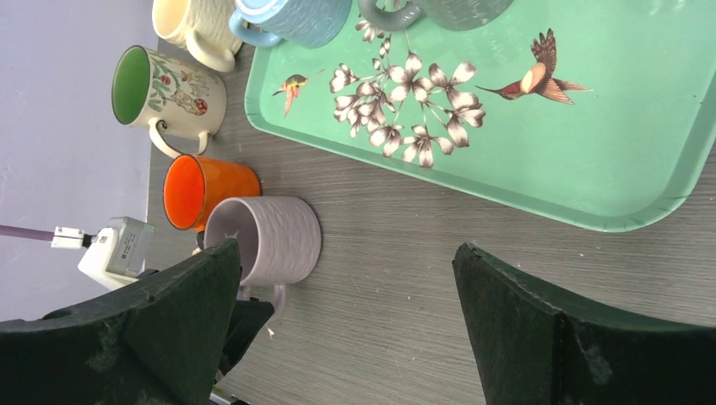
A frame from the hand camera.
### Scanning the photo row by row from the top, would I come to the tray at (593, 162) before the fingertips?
yes

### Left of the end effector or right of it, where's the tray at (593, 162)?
right

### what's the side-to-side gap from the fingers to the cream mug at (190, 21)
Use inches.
left 7.7

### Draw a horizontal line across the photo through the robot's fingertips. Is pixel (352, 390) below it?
yes

